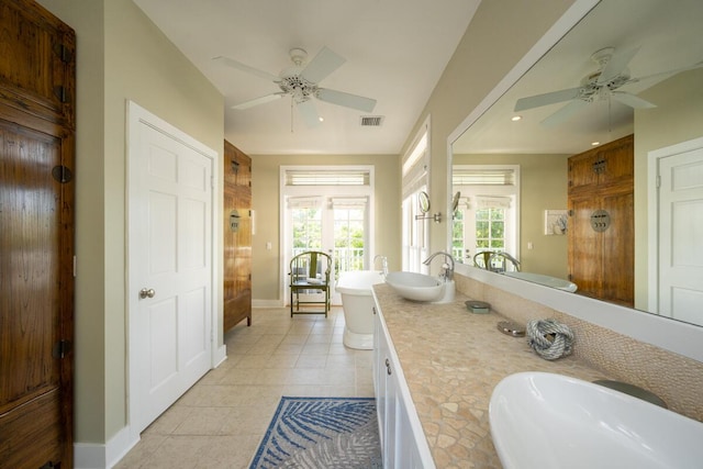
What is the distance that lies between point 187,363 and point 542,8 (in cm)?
307

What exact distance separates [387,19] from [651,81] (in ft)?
5.10

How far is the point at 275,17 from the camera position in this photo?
171cm

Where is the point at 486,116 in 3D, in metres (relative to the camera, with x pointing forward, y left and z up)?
(1.49, -0.76, 0.67)

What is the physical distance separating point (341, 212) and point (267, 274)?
170 centimetres

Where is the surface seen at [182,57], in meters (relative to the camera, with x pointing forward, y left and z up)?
(2.08, 1.33, 1.40)

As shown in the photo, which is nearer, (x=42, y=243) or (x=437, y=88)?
(x=42, y=243)

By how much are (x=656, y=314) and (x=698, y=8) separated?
71 centimetres

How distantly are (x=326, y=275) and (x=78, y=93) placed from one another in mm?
3147

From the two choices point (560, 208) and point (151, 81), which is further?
point (151, 81)

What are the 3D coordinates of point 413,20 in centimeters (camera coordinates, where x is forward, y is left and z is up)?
(173, -41, 140)

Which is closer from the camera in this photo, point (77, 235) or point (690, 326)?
point (690, 326)

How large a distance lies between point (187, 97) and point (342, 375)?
2707mm

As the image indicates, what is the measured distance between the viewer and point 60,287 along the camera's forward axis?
4.47 ft

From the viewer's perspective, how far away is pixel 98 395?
1.43 metres

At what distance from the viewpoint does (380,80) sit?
95.6 inches

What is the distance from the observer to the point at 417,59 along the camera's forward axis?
213 cm

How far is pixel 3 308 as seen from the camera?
3.74 feet

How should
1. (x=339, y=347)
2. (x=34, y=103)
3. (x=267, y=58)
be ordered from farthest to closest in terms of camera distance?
(x=339, y=347)
(x=267, y=58)
(x=34, y=103)

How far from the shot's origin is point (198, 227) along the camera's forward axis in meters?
2.30

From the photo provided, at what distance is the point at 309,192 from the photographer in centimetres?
466

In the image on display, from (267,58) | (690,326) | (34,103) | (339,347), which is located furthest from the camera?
(339,347)

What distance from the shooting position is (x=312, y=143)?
13.4 feet
